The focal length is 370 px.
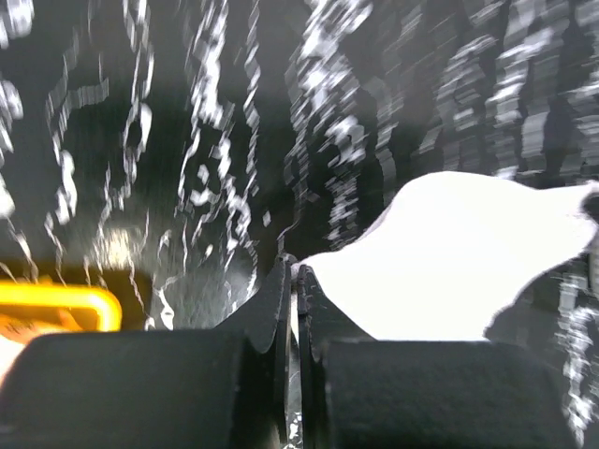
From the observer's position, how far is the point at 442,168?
1.262ft

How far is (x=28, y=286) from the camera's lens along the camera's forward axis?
244 mm

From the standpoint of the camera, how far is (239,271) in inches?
13.26

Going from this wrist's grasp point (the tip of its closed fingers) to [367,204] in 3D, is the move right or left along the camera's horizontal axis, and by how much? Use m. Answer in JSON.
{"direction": "right", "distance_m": 0.068}

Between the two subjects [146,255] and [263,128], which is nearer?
[146,255]

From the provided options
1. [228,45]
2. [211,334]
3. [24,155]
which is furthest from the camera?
[228,45]

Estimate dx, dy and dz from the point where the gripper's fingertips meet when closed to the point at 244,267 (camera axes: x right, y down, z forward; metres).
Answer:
(-0.050, 0.018, 0.189)

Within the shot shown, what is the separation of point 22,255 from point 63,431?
1.107 ft

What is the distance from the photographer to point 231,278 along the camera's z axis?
335 mm

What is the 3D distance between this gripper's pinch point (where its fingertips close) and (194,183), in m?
0.208

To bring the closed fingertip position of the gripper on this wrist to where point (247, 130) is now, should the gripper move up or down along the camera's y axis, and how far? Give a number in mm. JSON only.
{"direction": "up", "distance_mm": 109}

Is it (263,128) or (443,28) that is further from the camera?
(443,28)

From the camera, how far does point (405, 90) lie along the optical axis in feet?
1.225

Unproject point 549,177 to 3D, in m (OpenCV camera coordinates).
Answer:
(0.289, -0.059, 0.419)

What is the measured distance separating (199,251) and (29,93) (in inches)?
7.39

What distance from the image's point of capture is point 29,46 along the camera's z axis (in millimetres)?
293

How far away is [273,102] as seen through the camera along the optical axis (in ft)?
1.119

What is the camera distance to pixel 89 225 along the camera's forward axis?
0.306 meters

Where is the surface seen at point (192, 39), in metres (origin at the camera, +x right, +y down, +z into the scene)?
(-0.097, -0.168, 0.323)

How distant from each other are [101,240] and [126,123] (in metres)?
0.103

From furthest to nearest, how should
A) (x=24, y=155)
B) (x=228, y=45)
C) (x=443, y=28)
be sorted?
(x=443, y=28)
(x=228, y=45)
(x=24, y=155)

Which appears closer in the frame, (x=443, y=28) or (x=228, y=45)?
(x=228, y=45)

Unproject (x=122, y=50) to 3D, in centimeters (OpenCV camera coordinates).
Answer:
(-15.3, -15.2, 30.9)

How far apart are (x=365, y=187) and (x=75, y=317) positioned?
0.270m

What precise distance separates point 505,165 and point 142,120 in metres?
0.377

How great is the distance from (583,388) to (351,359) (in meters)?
0.557

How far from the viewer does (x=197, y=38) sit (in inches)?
12.76
